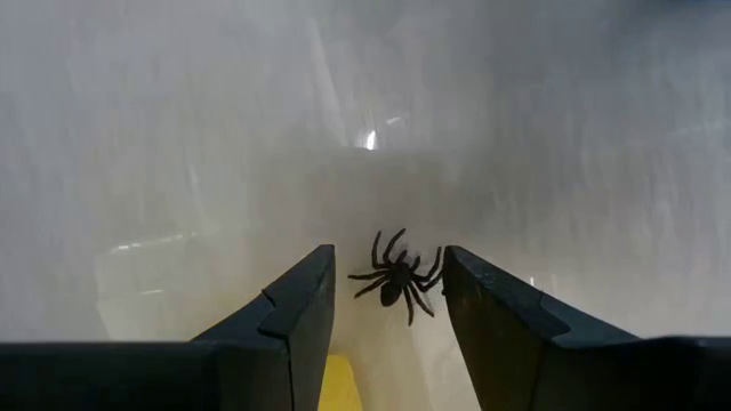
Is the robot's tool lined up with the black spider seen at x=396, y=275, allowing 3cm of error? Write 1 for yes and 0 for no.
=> 1
